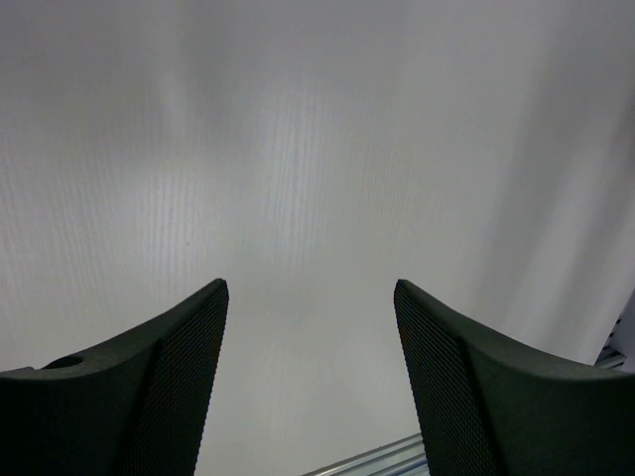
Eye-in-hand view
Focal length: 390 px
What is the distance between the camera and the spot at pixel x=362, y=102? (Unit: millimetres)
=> ~275 millimeters
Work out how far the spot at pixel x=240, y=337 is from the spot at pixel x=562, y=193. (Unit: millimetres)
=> ~369 millimeters
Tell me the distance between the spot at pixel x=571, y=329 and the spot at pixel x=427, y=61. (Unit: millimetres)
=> ~495 millimeters
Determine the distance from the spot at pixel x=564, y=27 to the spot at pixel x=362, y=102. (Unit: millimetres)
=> ~201 millimeters
